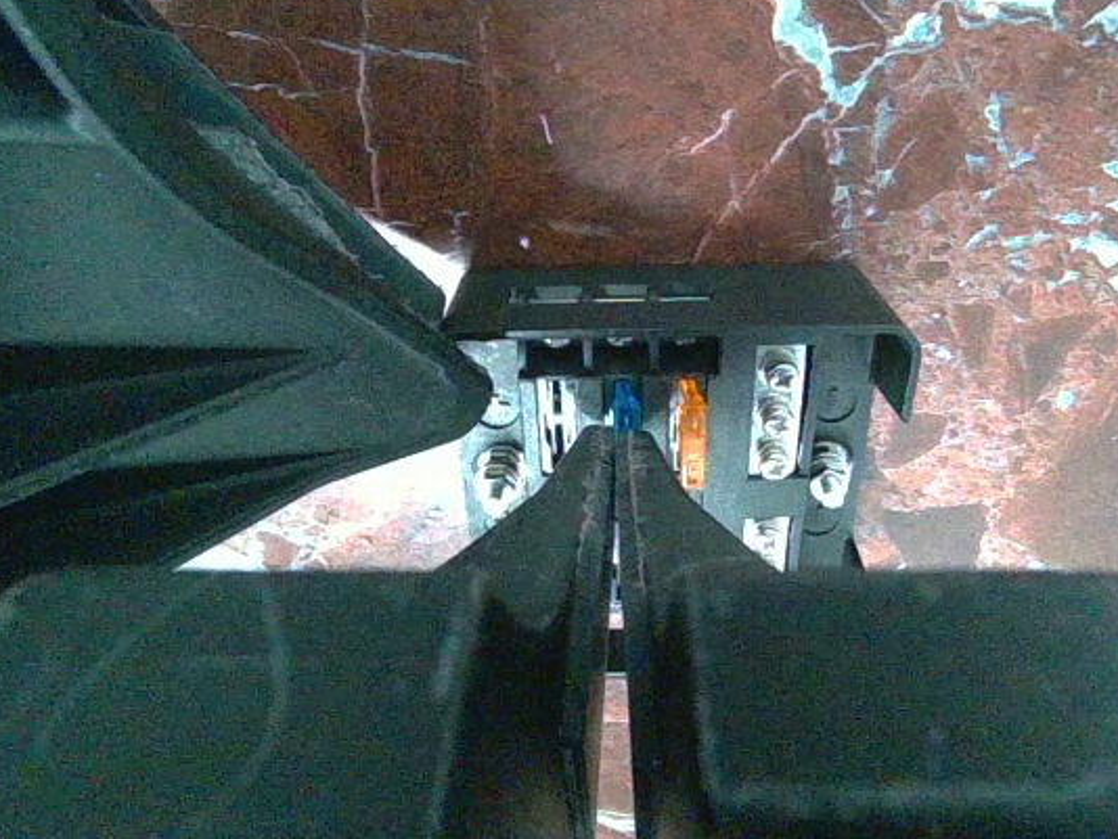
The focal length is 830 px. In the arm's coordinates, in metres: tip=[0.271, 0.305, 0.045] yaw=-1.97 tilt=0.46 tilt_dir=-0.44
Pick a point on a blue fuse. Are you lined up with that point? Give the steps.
Blue fuse: at (627, 411)
Spot straight below the gripper: (590, 423)
Gap right in the picture ~ 0.007 m
Gap up in the picture ~ 0.004 m
Picture right, in the arm's axes = (cos(yaw), sin(yaw)) = (cos(-1.97), sin(-1.97)) = (-0.389, -0.921)
Picture up, in the arm's axes = (-sin(yaw), cos(yaw)) = (0.921, -0.389)
Move = gap right * picture right + gap up * picture up = 0.007 * (-0.389, -0.921) + 0.004 * (0.921, -0.389) = (0.001, -0.008) m
Target = tip + move = (0.271, 0.305) + (0.001, -0.008) = (0.272, 0.297) m
Length of the move = sqrt(0.001**2 + (-0.008)**2) = 0.008 m
Lined up (within 0.02 m)? 0.008 < 0.02, so yes
